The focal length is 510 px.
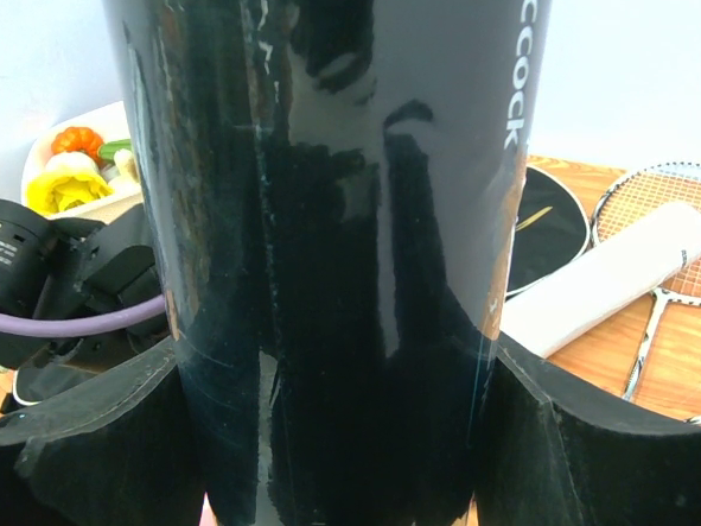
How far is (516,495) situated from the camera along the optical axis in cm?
9.0

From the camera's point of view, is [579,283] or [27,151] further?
[27,151]

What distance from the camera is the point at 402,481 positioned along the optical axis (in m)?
0.089

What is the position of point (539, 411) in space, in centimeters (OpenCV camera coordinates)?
(2.9, 2.3, 8.0)

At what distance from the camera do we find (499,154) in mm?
69

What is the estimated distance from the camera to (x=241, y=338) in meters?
0.074

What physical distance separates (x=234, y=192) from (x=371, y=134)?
19 mm

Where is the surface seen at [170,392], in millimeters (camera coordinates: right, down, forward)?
(-34, 25, 96)

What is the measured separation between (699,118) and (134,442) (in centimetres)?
72.8

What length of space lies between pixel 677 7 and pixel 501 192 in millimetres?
634

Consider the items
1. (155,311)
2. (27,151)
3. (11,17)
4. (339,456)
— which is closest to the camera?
(339,456)

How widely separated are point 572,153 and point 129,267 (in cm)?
64.6

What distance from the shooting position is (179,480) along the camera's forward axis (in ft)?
0.334

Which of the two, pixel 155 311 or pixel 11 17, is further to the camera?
pixel 11 17

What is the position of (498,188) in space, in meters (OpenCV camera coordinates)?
(0.021, -0.011, 0.072)

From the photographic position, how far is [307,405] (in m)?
0.077

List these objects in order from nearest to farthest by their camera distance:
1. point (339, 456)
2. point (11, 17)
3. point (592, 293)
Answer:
point (339, 456) < point (592, 293) < point (11, 17)

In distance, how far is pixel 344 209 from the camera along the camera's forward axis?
0.063 metres

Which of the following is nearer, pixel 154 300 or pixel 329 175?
pixel 329 175

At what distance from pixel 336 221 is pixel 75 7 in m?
0.977

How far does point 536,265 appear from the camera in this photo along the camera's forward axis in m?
0.563

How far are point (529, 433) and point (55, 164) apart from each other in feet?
2.791

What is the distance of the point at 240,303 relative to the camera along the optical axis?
7.1 centimetres
